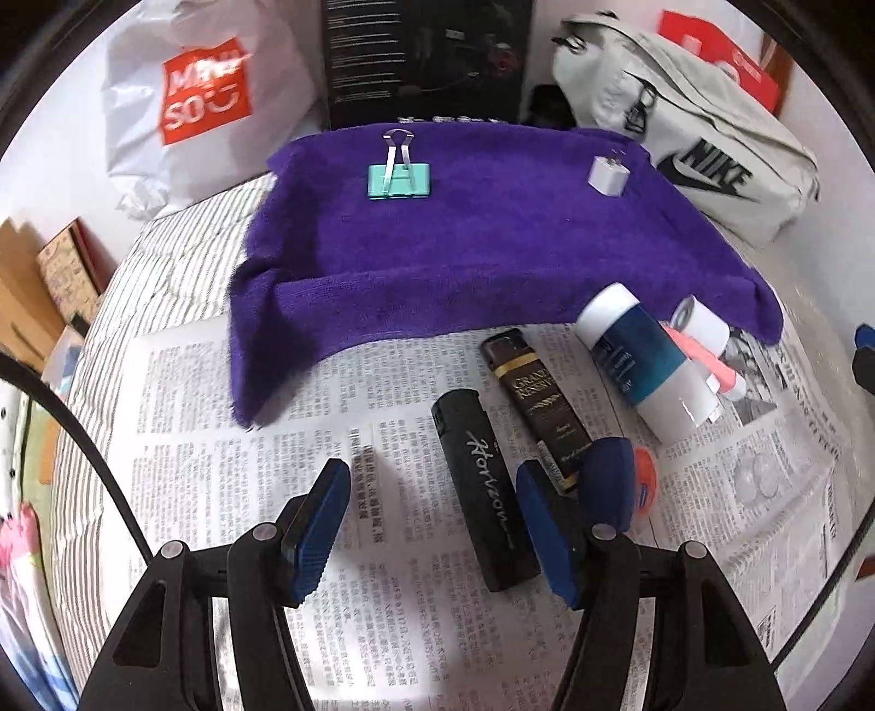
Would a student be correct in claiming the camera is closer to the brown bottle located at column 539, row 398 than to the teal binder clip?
yes

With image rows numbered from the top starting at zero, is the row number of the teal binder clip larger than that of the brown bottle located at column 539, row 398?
no

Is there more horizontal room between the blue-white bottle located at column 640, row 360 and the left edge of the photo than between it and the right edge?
yes

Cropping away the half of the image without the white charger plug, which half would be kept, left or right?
right

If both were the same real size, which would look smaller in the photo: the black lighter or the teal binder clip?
the teal binder clip

